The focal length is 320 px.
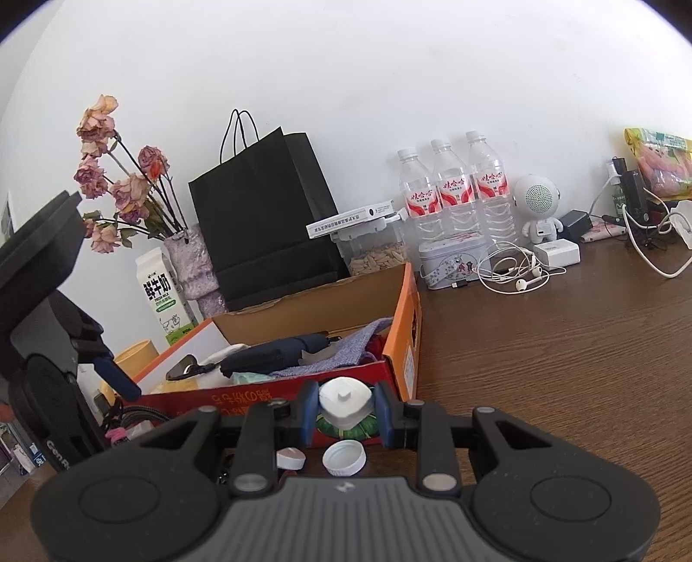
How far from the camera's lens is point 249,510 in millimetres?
47

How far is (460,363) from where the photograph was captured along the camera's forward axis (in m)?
0.28

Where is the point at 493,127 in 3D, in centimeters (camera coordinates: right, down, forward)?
(26.4, -33.4, 46.6)

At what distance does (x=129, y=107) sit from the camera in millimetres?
628

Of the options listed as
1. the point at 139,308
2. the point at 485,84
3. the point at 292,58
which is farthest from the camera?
the point at 139,308

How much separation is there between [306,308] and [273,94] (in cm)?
46.7

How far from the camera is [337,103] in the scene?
52.4cm

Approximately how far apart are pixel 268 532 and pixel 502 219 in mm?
562

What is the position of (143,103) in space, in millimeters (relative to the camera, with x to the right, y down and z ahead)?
(-561, -576, 613)

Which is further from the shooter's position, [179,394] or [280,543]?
[179,394]

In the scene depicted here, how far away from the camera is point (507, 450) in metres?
0.06

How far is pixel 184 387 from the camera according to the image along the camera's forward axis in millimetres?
301

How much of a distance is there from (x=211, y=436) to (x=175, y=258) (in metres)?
0.65

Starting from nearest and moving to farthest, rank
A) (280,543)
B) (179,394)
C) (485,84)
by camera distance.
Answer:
1. (280,543)
2. (179,394)
3. (485,84)

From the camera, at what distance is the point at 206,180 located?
0.56 metres

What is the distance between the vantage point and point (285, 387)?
0.21 meters

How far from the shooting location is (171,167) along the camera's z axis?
0.67 meters

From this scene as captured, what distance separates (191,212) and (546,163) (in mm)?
783

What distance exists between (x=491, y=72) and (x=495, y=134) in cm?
12.7

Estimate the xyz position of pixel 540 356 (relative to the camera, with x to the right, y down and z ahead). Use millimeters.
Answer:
(169, 39, 242)

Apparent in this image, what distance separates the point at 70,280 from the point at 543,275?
1607mm

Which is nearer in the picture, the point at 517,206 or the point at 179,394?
the point at 179,394

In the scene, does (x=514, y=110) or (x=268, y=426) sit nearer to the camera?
(x=268, y=426)
